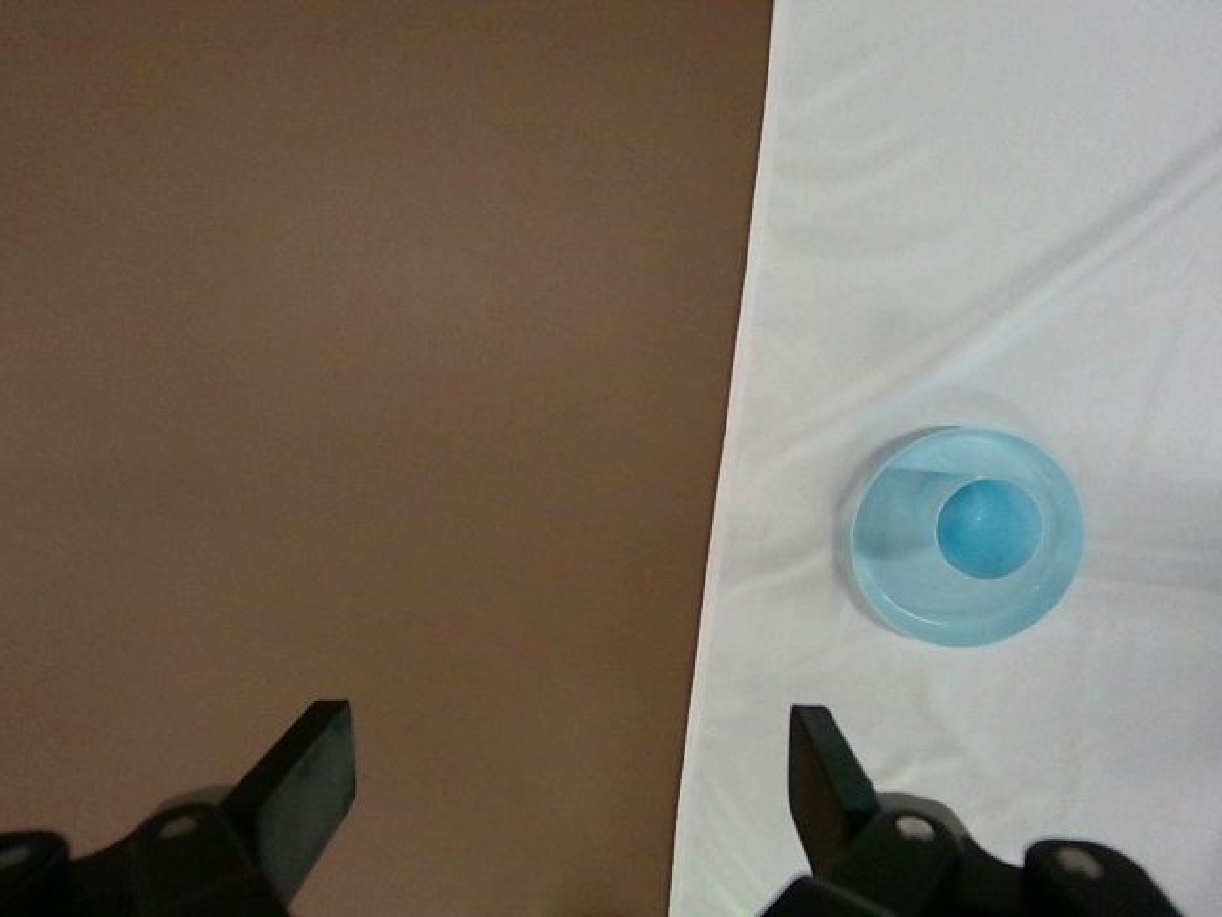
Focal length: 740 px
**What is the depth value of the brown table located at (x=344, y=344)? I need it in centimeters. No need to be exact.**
63 cm

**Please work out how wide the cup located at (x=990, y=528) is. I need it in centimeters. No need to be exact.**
19 cm

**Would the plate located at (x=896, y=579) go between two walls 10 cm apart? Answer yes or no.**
no

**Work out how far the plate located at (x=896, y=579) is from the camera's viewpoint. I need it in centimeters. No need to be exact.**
62 cm

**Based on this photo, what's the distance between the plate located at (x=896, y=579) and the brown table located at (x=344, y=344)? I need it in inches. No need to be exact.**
20 in

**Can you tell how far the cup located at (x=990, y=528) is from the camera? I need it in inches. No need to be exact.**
23 in

